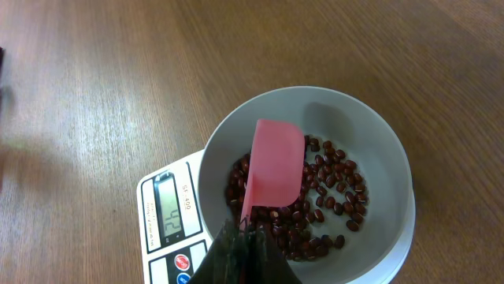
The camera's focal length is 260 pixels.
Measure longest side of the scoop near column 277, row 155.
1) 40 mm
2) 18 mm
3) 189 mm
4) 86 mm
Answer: 1
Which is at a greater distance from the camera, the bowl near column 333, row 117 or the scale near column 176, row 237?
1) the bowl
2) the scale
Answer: 2
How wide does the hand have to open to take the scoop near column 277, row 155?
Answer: 24 mm.
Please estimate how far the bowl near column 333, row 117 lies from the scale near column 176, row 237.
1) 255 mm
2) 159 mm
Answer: 2
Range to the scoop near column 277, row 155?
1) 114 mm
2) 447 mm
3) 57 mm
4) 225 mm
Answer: 1
